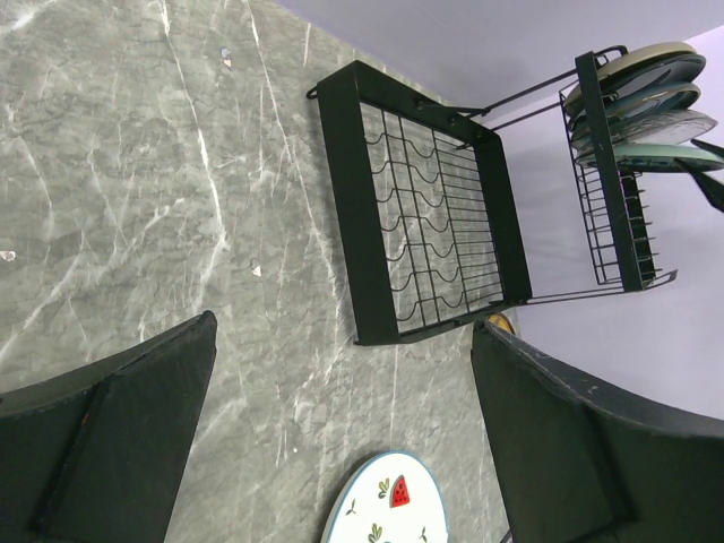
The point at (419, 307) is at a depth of 56 centimeters.
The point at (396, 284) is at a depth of 53 centimeters.
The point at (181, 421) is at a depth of 12 centimeters.
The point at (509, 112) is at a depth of 86 centimeters.
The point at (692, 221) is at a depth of 71 centimeters.
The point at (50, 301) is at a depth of 26 centimeters.
